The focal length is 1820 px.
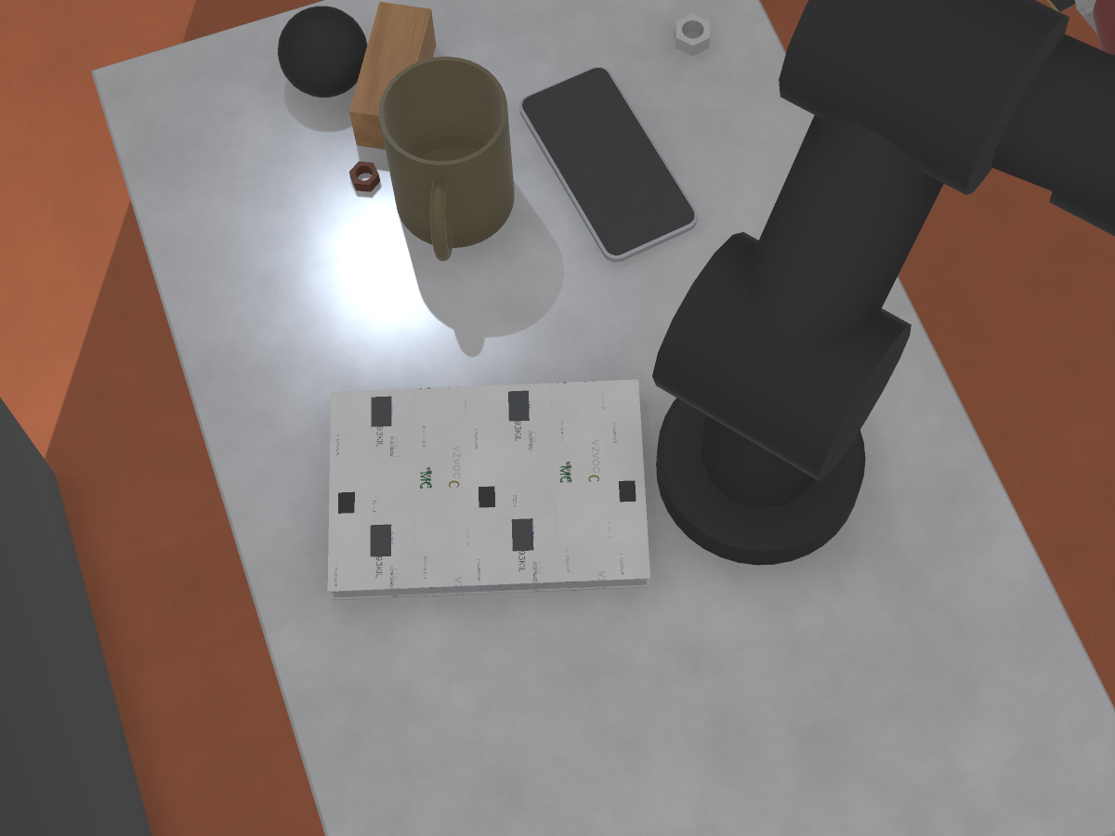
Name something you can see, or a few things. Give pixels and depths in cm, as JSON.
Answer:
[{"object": "nut", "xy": [363, 169], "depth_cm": 134.0}, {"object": "ball", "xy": [321, 51], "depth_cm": 131.7}]

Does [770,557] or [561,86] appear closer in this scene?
[770,557]

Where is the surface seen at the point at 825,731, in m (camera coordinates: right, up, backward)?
(0.172, -0.201, -1.166)

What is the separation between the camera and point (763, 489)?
116.3 cm

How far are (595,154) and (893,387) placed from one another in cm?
27.9

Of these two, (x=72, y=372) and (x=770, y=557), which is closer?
(x=770, y=557)

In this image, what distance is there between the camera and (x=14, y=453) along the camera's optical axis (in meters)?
1.756

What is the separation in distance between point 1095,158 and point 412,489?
19.42 inches

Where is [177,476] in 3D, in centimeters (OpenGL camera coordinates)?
(-41.0, -6.4, -196.2)

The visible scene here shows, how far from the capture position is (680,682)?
1181 millimetres

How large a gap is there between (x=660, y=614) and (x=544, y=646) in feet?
0.261

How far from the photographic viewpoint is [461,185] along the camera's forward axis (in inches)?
48.89

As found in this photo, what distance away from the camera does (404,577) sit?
3.922 ft

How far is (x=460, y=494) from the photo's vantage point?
3.998 feet

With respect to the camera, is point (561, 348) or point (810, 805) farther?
point (561, 348)

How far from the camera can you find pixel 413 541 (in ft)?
3.956

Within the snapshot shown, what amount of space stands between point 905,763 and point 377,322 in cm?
47.2

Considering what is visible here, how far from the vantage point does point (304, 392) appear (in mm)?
1272
